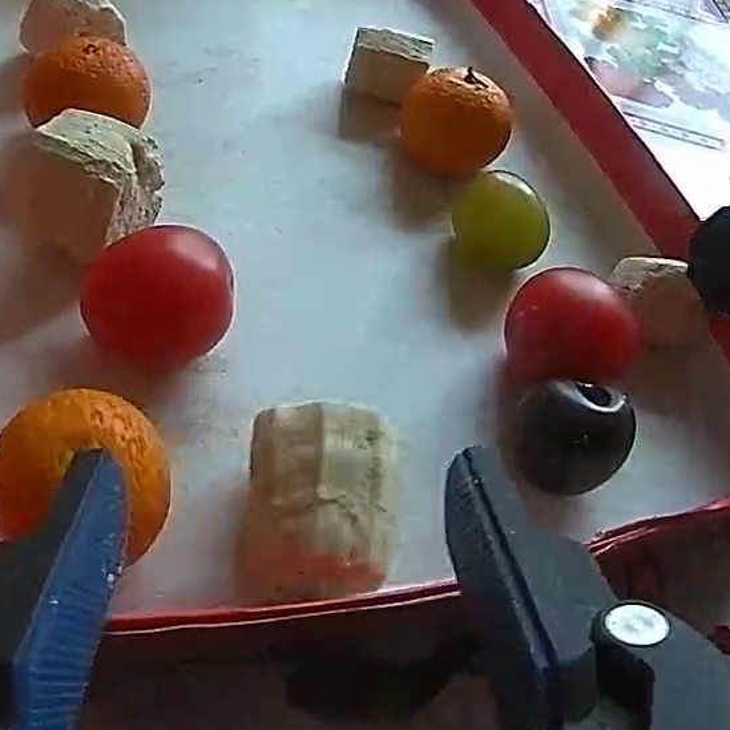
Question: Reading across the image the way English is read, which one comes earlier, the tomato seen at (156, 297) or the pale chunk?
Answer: The tomato

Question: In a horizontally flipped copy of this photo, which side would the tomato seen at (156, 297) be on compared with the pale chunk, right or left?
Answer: Right

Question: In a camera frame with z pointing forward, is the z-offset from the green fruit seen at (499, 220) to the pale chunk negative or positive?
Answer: Negative

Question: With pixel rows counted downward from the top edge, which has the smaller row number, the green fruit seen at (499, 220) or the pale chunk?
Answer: The green fruit

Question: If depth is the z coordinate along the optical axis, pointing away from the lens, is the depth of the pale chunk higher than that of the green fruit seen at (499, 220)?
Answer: No

